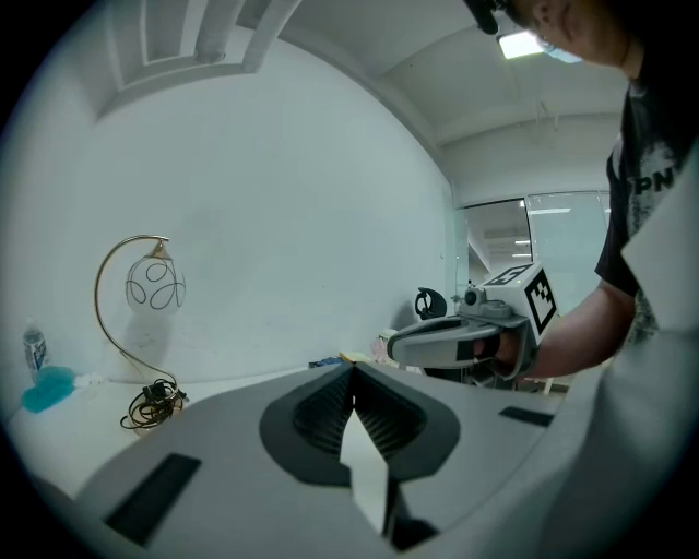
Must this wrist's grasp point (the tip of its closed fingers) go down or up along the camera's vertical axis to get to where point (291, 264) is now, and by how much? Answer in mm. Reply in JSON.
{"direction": "up", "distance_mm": 103}

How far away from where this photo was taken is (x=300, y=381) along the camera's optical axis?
8.0cm

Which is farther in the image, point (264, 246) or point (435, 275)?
point (435, 275)

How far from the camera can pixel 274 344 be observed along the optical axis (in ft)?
1.700

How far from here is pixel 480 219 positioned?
119.99 inches

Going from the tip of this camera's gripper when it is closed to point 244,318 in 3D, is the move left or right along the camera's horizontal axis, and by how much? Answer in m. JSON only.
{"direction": "left", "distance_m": 0.341}

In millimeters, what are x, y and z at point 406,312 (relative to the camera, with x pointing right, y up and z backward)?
(373, -226, -1043)

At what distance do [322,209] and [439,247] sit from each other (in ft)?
4.025

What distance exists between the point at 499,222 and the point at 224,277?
4.545 metres

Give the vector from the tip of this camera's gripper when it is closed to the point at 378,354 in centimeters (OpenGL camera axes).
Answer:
(8.6, -19.9, -40.7)

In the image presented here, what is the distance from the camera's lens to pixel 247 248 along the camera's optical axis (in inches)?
18.26

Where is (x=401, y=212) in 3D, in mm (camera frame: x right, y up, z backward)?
(329, 429, -994)

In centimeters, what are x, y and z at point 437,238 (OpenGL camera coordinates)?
(79.7, 36.8, -138.4)

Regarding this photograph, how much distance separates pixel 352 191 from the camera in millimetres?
730

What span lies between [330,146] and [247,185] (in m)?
0.439

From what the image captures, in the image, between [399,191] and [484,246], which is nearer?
[399,191]

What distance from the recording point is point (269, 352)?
505 millimetres

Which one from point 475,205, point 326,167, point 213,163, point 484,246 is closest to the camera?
point 213,163

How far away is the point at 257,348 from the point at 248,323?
0.092 meters

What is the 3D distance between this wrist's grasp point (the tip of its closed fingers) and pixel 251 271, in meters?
0.491

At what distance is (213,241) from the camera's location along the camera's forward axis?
0.398m

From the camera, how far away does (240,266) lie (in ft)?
1.488

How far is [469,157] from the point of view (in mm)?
1855

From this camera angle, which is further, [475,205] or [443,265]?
[475,205]

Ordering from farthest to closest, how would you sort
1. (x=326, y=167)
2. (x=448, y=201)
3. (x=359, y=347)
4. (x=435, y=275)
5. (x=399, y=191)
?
1. (x=448, y=201)
2. (x=435, y=275)
3. (x=399, y=191)
4. (x=359, y=347)
5. (x=326, y=167)

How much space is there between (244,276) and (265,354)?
0.270 meters

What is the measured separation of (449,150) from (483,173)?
0.691 meters
